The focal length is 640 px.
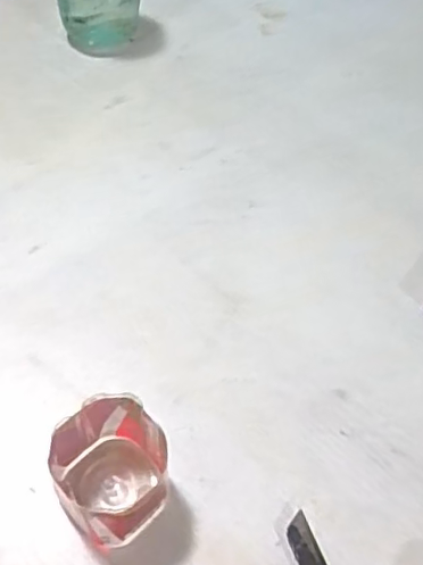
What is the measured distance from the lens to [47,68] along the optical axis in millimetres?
666

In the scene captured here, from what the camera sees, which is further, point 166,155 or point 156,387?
point 166,155

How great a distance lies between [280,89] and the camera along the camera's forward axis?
673mm

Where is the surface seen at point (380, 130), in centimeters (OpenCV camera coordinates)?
(17.3, -15.7, 66.5)

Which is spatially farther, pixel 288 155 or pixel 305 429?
pixel 288 155

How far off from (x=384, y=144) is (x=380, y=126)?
2.6 centimetres

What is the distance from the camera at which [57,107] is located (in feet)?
2.096

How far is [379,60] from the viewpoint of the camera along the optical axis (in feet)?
2.377

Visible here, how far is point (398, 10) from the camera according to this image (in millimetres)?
791

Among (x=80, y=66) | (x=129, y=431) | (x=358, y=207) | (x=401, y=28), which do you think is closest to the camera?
(x=129, y=431)

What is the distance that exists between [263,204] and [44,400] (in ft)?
0.869

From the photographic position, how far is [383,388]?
1.677 feet

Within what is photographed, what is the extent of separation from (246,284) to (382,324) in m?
0.117

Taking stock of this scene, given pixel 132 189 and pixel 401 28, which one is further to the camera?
pixel 401 28

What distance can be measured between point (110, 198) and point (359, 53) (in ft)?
1.139

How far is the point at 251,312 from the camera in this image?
54.0 centimetres

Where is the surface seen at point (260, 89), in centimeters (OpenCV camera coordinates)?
(5.2, -20.3, 67.1)

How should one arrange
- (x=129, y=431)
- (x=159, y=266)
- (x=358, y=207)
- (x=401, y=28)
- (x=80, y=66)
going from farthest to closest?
(x=401, y=28), (x=80, y=66), (x=358, y=207), (x=159, y=266), (x=129, y=431)

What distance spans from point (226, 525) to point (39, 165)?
35.8cm

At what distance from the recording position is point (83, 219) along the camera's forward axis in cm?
57.2

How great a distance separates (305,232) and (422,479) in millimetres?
227

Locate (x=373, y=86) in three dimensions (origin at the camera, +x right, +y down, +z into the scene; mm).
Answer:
(176, -213, 700)

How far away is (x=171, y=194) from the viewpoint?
0.595 metres
